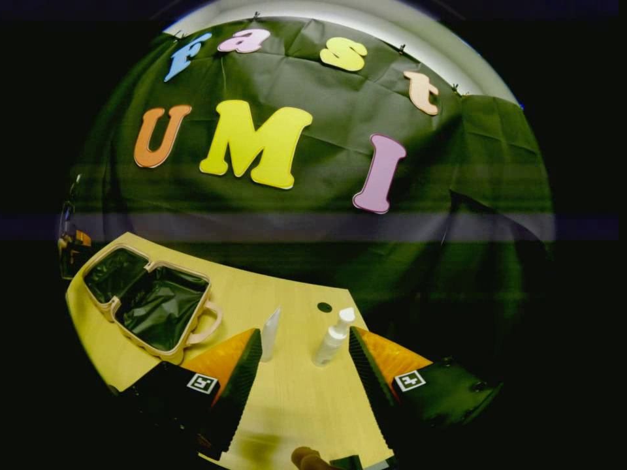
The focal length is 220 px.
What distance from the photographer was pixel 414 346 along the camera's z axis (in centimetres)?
94.8

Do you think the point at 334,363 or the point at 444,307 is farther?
the point at 444,307

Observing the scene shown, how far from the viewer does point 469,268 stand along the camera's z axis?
2.705 feet

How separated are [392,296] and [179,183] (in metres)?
1.103

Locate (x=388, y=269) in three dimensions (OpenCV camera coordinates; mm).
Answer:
(340, 166, 908)

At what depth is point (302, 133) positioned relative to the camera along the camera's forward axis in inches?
26.53

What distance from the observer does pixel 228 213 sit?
73.7 centimetres

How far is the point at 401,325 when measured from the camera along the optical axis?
3.420ft

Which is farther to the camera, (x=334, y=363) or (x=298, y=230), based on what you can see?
(x=298, y=230)

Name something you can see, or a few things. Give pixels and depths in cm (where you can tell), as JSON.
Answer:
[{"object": "white tube", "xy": [270, 331], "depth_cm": 36.1}, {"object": "white spray bottle", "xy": [334, 336], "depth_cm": 39.4}, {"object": "open suitcase", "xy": [112, 312]}, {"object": "table", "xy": [305, 405], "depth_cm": 30.7}]

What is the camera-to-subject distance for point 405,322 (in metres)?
1.033

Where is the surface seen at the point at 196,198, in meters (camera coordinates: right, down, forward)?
(-0.429, -0.164, 0.708)

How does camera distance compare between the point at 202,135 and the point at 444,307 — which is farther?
the point at 444,307

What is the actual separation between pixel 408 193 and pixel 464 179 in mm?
361

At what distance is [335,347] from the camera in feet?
1.282

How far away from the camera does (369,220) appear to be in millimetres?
815

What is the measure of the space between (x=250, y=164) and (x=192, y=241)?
40.7 cm

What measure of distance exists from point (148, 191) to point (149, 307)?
571 millimetres
